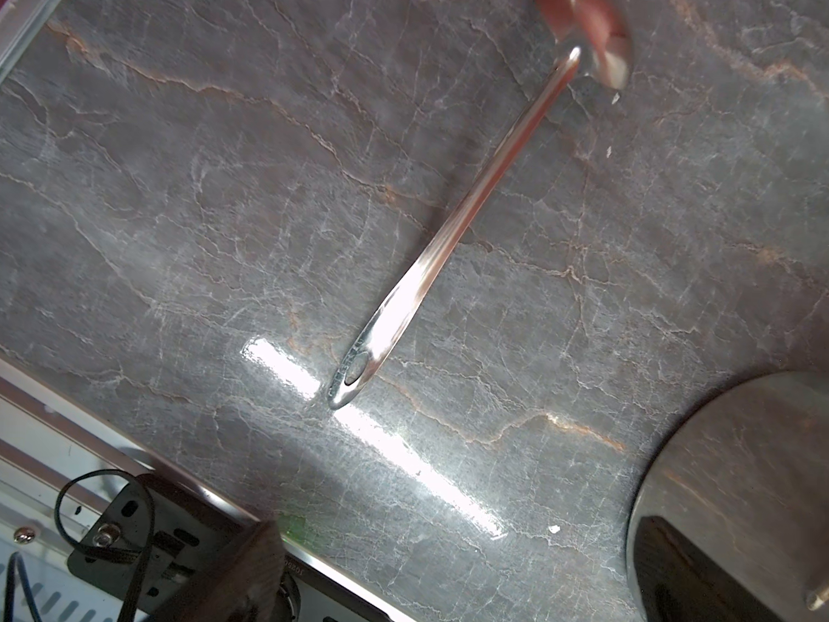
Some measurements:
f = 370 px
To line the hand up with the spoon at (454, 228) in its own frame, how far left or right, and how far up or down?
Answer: 2 mm left, 36 mm up
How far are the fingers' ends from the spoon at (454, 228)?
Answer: 168 mm
